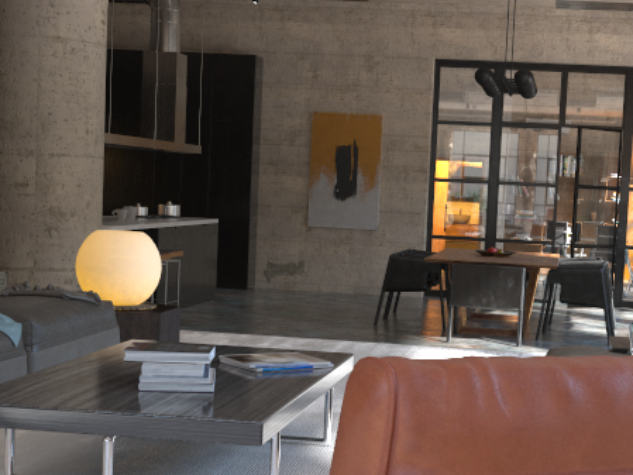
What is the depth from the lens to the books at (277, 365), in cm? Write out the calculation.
Opposite edges: (221, 363), (332, 368)
Physical size across the view ≈ 40.1 cm
Size in pixels = √((332 - 221)² + (368 - 363)²) = 111 px
Focal length ≈ 1250 px
Depth = focal length · physical size / size in pixels = 1250 · 40.1 / 111 = 451.6 cm
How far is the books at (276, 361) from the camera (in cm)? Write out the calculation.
Opposite edges: (220, 361), (327, 360)
Physical size across the view ≈ 38.5 cm
Size in pixels = √((327 - 220)² + (361 - 360)²) = 107 px
Depth = focal length · physical size / size in pixels = 1250 · 38.5 / 107 = 449.8 cm
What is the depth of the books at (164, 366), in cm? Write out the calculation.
Opposite edges: (123, 354), (216, 355)
Physical size across the view ≈ 29.5 cm
Size in pixels = √((216 - 123)² + (355 - 354)²) = 93 px
Depth = focal length · physical size / size in pixels = 1250 · 29.5 / 93 = 396.5 cm
